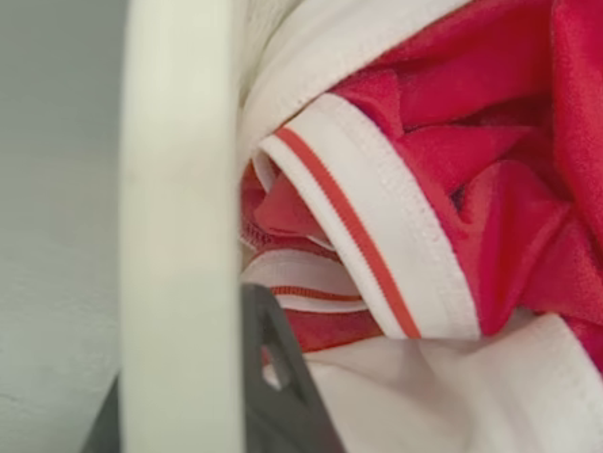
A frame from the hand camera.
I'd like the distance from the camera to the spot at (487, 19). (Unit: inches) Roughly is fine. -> 6in.
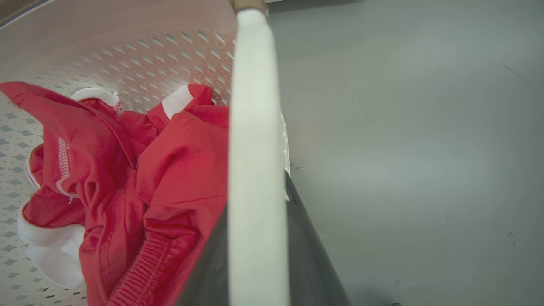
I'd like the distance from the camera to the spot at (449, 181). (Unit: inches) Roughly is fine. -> 11in.
